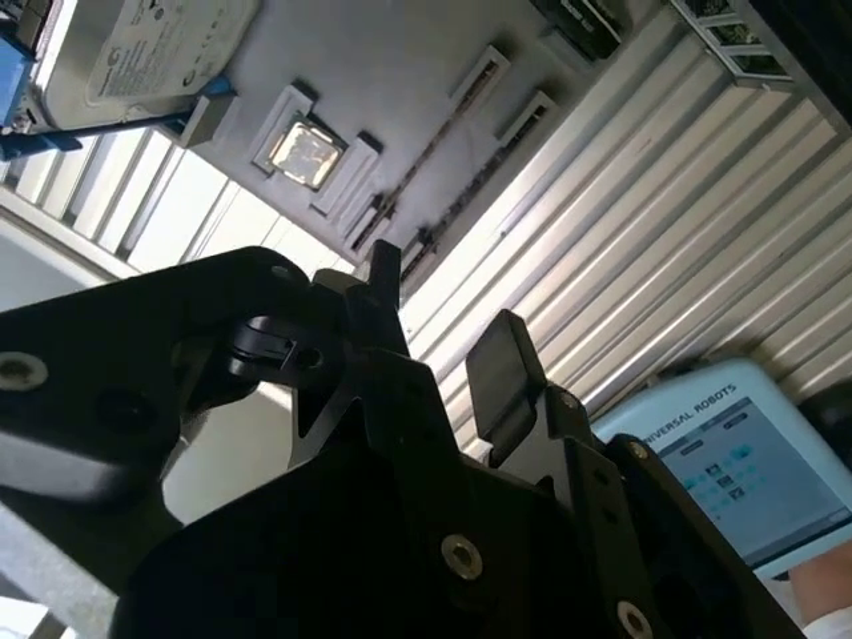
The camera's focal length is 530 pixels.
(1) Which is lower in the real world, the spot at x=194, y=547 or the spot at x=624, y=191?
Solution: It's the spot at x=624, y=191.
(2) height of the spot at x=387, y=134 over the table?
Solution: It's 0.0 centimetres up.
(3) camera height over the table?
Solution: The camera is at 33.4 centimetres.
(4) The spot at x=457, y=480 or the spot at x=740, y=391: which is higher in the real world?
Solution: The spot at x=457, y=480 is higher.
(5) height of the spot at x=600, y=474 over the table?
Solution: It's 26.6 centimetres up.
